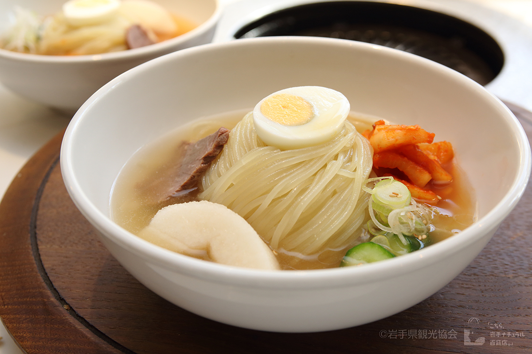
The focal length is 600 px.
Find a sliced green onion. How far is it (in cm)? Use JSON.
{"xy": [391, 194], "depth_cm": 26.6}
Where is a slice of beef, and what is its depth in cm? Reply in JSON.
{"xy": [185, 168], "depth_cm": 30.4}
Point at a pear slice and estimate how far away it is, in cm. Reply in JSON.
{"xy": [209, 234], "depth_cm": 24.6}
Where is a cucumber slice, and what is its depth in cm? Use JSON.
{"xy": [365, 254], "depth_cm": 24.6}
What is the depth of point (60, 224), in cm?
28.7
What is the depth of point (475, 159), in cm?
28.9
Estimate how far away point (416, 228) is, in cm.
26.4
